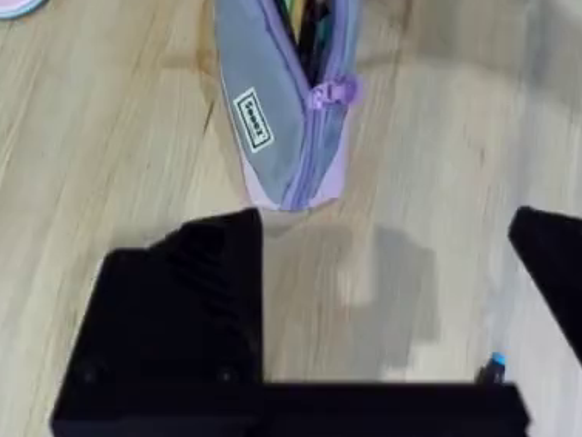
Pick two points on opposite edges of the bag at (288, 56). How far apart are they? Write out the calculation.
Real size ~ 9.1 cm
Endpoints: (219, 56), (354, 56)
Size in the image = 354 - 219 = 135 px
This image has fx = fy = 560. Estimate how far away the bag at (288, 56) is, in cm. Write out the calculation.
Depth = focal length * real size / size in the image = 560 * 9.1 / 135 = 37.7 cm
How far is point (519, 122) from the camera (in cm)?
43.6
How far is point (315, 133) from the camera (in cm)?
34.3
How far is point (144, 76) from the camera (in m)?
0.44
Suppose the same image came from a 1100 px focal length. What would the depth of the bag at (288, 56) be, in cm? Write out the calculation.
Depth = focal length * real size / size in the image = 1100 * 9.1 / 135 = 74.1 cm
